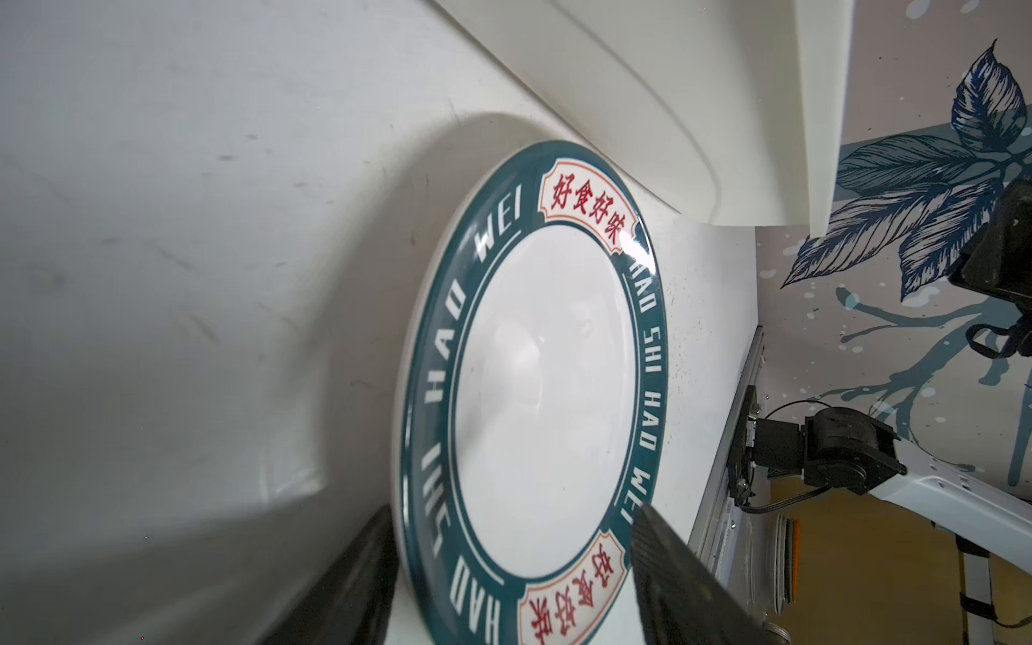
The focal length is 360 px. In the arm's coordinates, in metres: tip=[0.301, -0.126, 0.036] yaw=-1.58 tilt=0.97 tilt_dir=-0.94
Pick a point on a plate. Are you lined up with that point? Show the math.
Plate: pixel (532, 397)
Going straight down, the gripper lands at: (463, 504)
Gap right in the picture ≈ 0.035 m
Gap up in the picture ≈ 0.024 m
Picture right, in the arm's axes = (cos(yaw), sin(yaw)) = (cos(-1.58), sin(-1.58)) = (-0.009, -1.000)
Picture up, in the arm's axes = (-sin(yaw), cos(yaw)) = (1.000, -0.009)
Move = gap right × picture right + gap up × picture up = 0.035 × (-0.009, -1.000) + 0.024 × (1.000, -0.009) = (0.024, -0.035) m
New position = tip + move = (0.301, -0.126) + (0.024, -0.035) = (0.325, -0.161) m
Distance to move = √(0.024² + (-0.035)²) = 0.042 m
Lined up (within 0.02 m)? 0.042 ≥ 0.02, so no
